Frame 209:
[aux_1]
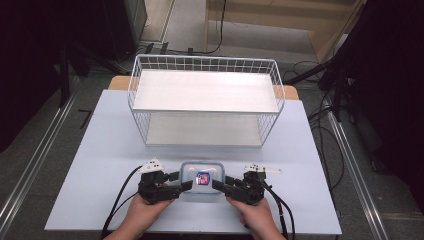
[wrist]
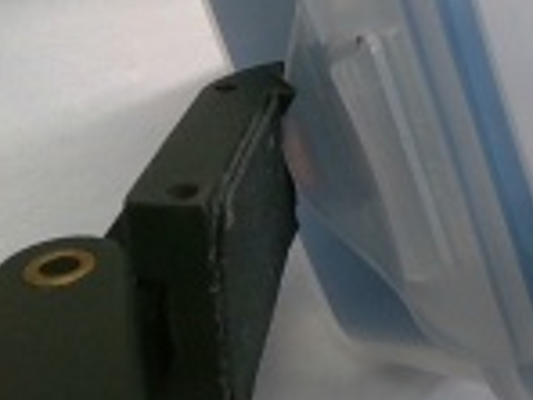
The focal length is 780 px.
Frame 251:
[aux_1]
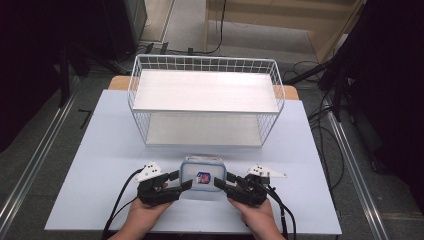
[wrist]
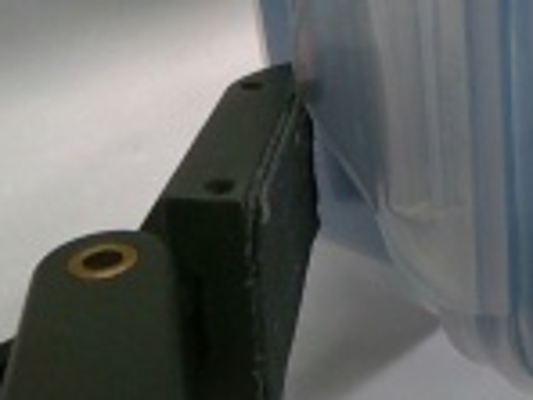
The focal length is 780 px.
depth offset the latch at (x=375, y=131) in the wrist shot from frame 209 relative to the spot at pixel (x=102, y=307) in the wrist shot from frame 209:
0.8in
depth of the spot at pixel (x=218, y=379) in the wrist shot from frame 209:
3.0in
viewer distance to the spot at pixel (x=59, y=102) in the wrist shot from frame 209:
5.5in
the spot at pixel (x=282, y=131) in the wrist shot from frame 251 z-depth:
3.6in
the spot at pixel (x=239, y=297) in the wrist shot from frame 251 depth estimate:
3.1in
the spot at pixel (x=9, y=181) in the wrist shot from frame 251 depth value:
5.9in
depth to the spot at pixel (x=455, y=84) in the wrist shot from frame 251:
3.4in
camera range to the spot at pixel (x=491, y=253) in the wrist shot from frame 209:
3.4in
